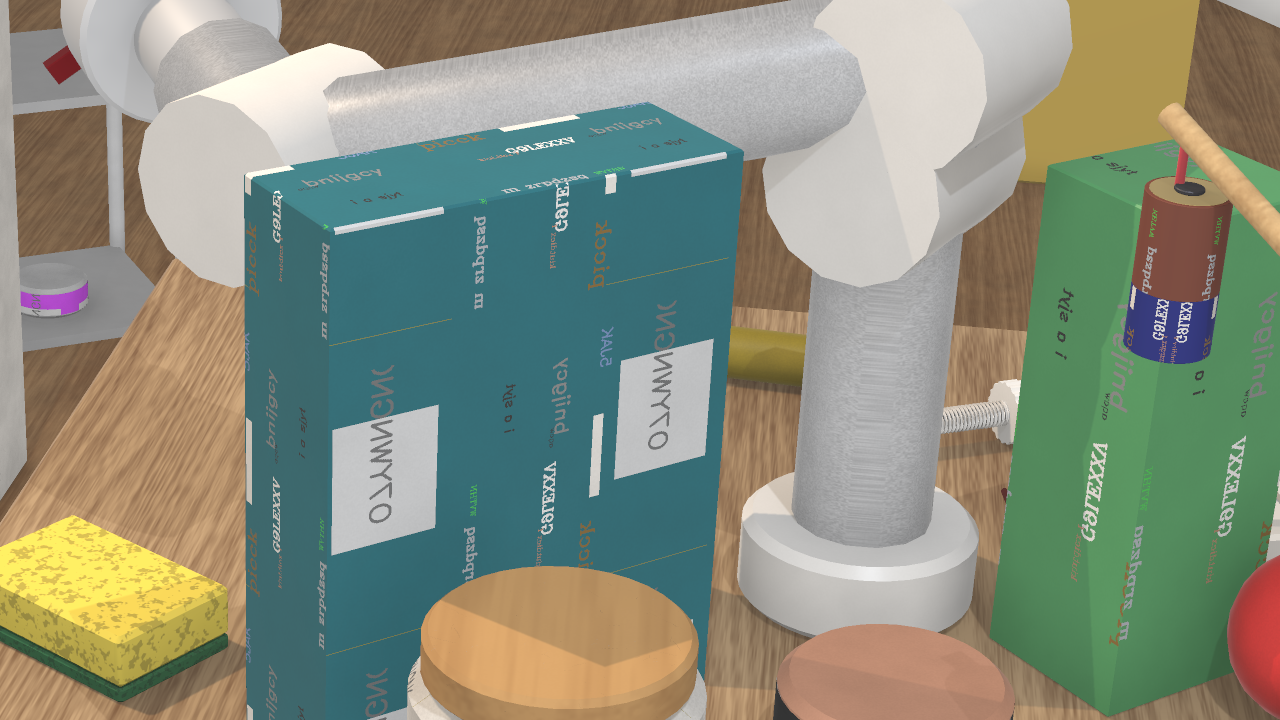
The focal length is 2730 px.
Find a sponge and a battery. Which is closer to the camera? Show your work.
Sponge: pixel (107, 608), depth ≈ 100.4 cm
Battery: pixel (1177, 270), depth ≈ 79.7 cm
Depths: 79.7 < 100.4
Closer to the camera: battery
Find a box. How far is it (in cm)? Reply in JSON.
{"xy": [1136, 450], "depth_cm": 98.3}
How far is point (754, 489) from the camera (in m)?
1.181
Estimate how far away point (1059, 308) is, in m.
1.002
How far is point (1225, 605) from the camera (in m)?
1.040
